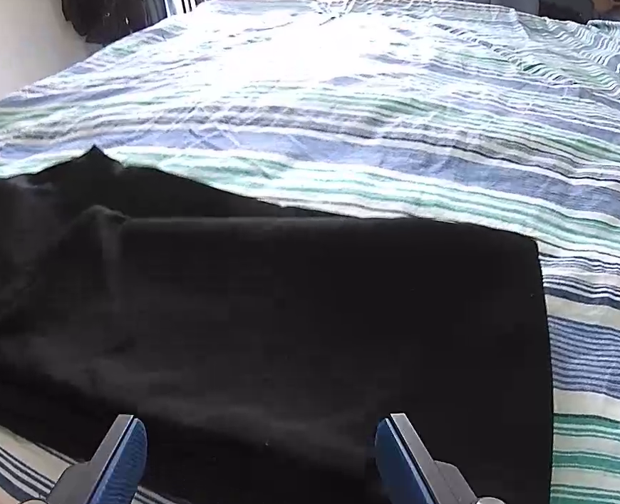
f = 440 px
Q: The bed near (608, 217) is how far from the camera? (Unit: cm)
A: about 31.4 centimeters
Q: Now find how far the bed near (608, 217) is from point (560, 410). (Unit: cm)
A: about 22.6 centimeters
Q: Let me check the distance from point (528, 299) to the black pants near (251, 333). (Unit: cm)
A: about 13.6 centimeters
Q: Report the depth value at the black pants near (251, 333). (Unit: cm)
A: about 20.2 centimeters
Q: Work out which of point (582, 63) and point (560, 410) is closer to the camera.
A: point (560, 410)
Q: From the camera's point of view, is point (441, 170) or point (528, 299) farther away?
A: point (441, 170)
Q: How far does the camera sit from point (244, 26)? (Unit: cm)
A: about 112.8 centimeters
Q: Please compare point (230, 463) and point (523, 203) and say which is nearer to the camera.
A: point (230, 463)
